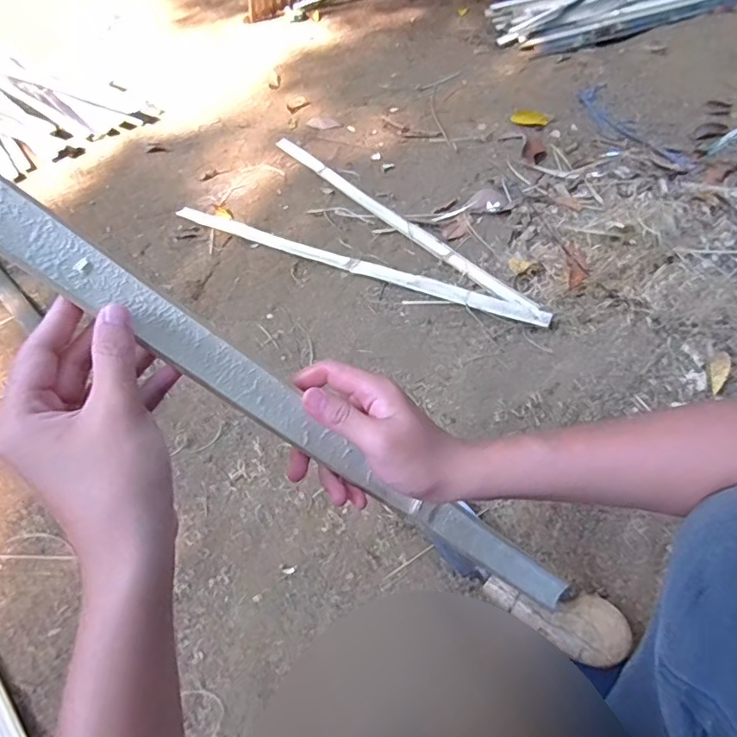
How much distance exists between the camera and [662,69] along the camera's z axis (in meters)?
1.537

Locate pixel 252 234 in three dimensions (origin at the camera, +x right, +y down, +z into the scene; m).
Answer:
(-0.266, -0.308, 1.188)

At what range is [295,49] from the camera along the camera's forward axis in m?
1.961

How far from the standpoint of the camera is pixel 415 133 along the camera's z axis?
56.22 inches

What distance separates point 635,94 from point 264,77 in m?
1.229

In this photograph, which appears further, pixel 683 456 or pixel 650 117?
pixel 650 117

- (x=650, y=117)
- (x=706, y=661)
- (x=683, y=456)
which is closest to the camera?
(x=706, y=661)

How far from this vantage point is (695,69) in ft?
4.958

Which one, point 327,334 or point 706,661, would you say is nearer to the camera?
point 706,661

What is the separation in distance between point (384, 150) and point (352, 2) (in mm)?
1542

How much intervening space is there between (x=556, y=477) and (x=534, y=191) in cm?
98.6

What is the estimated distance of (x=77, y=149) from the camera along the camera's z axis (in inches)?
60.71

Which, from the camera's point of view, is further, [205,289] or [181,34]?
[181,34]

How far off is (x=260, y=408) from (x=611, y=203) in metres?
1.013

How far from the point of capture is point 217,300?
42.55 inches

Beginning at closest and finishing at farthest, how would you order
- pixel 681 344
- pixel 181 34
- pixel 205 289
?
pixel 681 344 → pixel 205 289 → pixel 181 34

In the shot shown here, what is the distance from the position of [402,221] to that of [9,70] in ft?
6.311

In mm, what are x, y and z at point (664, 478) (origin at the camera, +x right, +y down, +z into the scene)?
(194, 71, 352)

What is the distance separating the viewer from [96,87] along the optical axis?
1.830 metres

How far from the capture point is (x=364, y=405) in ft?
1.259

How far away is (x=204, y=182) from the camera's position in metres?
1.367

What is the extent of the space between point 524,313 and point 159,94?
5.119 ft

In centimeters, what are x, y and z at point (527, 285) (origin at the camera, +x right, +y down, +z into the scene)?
(30.3, -15.9, 98.4)
